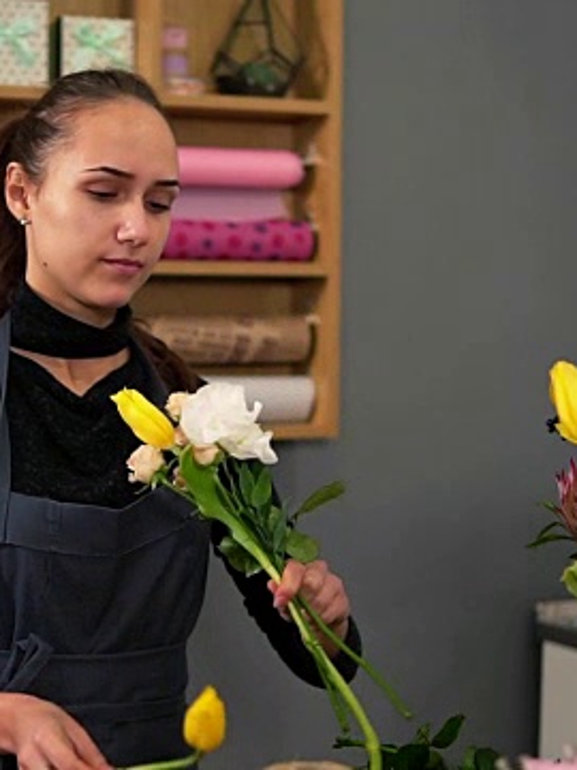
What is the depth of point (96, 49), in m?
3.072
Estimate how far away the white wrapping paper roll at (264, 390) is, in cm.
320.5
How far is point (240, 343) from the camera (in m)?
3.174
